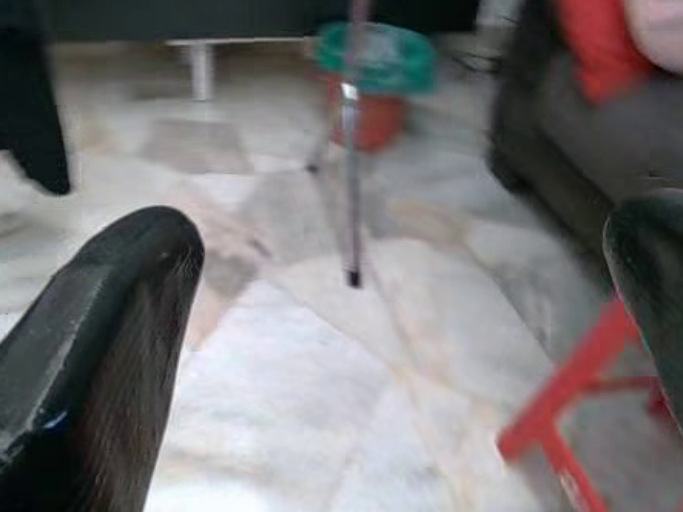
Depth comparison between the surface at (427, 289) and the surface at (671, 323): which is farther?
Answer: surface at (427, 289)
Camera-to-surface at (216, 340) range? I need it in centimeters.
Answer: 101.0
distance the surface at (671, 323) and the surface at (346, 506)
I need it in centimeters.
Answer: 81.2
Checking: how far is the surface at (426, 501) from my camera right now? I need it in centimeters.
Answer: 84.8
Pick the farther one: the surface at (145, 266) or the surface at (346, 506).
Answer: surface at (346, 506)
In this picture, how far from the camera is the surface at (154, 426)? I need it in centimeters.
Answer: 8.0
